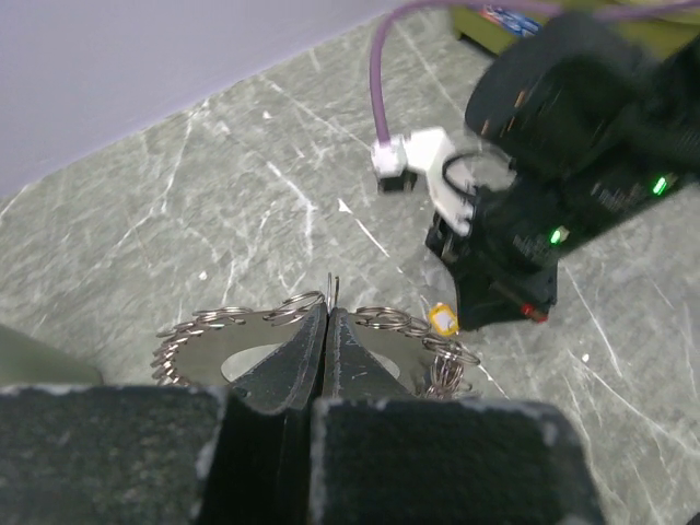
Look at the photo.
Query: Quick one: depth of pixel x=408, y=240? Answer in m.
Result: ~0.476 m.
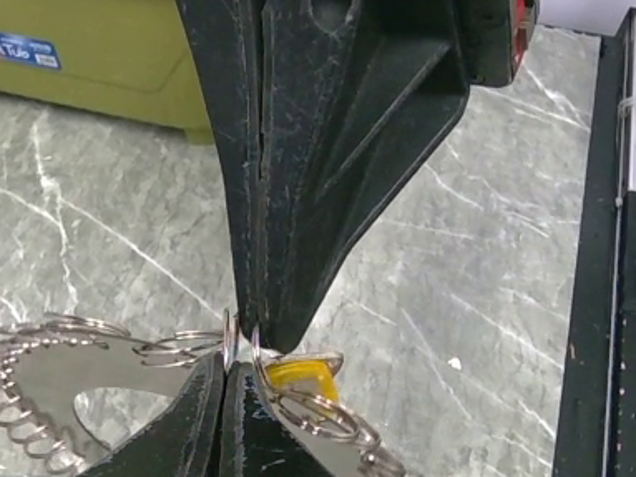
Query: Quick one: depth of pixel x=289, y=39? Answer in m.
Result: ~0.121 m.
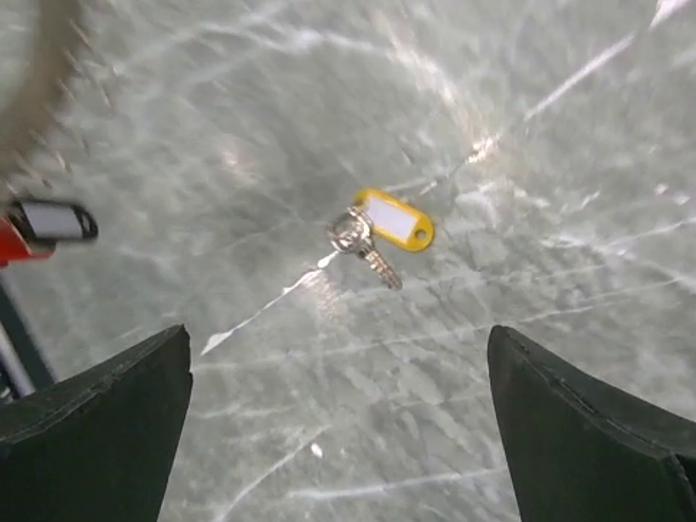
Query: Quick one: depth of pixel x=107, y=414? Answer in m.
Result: ~0.100 m.
